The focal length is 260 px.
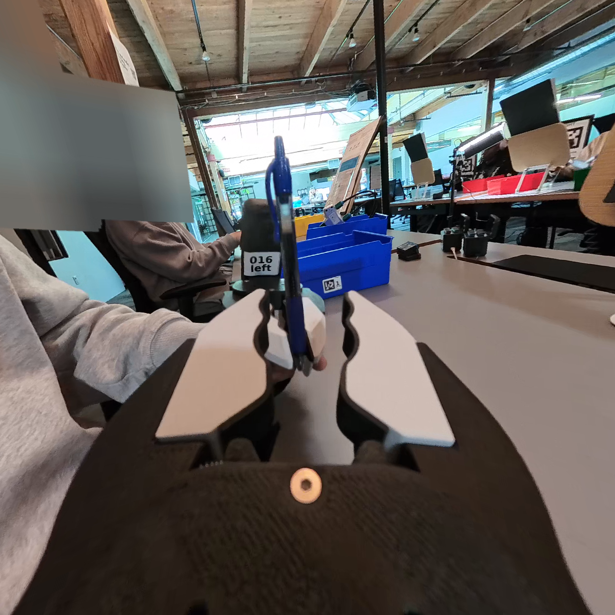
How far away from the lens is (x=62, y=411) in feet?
0.817

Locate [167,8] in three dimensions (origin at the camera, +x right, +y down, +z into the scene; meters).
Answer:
(-1.756, -3.747, 3.233)

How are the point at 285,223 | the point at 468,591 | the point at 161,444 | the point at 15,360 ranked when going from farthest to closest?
the point at 15,360 → the point at 285,223 → the point at 161,444 → the point at 468,591

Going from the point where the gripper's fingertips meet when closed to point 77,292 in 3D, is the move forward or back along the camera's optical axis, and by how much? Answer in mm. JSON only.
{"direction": "forward", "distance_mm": 210}

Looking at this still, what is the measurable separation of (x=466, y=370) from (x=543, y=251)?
0.519m

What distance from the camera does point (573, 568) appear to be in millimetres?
137

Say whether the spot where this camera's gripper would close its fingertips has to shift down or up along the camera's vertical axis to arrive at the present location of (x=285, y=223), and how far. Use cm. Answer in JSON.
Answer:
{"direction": "up", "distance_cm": 4.0}

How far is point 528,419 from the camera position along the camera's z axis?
0.721 feet

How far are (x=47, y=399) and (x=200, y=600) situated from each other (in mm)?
321

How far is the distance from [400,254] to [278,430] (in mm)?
627

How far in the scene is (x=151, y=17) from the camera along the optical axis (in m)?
3.017

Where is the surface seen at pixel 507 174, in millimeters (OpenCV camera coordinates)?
(2032, -1357, 2625)

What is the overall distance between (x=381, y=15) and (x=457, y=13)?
196.06 inches

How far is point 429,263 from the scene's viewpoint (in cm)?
66.8

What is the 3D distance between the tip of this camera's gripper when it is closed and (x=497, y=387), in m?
0.238

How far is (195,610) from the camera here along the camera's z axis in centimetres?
3.7

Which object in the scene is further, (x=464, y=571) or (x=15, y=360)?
(x=15, y=360)

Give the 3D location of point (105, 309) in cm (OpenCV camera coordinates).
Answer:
(-27.9, 0.3, 35.6)

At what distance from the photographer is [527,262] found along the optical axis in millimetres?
548

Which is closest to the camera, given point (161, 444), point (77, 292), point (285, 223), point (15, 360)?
point (161, 444)

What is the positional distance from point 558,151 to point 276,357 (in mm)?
2157

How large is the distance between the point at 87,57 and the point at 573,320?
7.282 feet

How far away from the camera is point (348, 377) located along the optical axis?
0.079 m

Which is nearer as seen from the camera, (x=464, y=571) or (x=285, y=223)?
(x=464, y=571)

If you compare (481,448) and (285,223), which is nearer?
(481,448)

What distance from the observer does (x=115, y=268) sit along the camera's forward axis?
0.911 meters

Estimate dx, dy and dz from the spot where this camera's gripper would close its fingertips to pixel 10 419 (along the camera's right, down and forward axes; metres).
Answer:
(-0.254, 0.103, 0.076)
